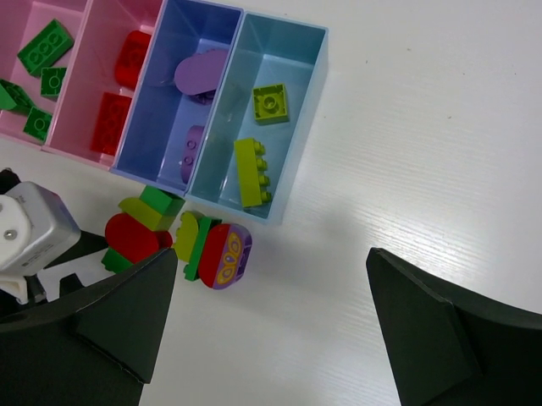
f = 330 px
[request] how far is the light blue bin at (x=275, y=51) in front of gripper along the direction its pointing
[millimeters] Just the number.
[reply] 253
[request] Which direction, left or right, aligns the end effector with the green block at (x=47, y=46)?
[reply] left
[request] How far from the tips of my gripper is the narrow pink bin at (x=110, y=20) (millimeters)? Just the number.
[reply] 321
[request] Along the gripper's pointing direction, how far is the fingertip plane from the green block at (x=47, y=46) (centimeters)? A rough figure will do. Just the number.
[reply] 31
